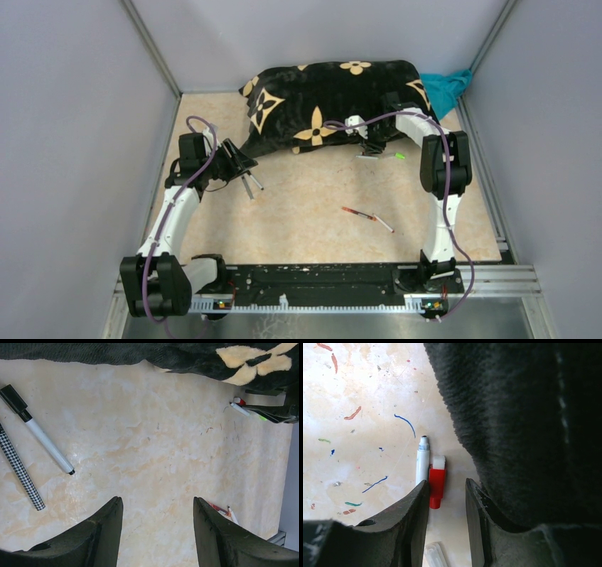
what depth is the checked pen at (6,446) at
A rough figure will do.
Around 21 cm
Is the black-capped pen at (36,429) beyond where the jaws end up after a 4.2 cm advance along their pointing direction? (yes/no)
Yes
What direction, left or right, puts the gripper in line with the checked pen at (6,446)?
Left
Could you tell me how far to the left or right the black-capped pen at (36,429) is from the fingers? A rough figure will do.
12 cm left
